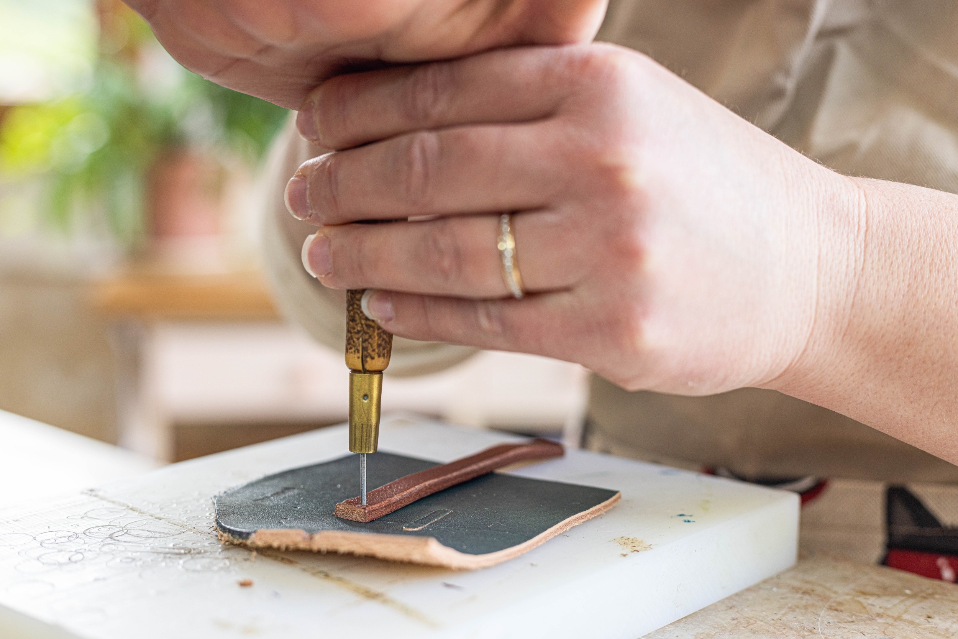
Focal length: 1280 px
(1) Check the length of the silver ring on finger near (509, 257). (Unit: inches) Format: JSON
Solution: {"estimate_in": 0.8}
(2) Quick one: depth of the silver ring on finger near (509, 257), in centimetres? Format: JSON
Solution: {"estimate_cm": 28.4}
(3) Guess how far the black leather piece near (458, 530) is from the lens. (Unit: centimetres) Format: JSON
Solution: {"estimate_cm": 31.5}
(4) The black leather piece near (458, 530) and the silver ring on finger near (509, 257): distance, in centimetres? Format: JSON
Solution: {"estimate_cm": 7.4}
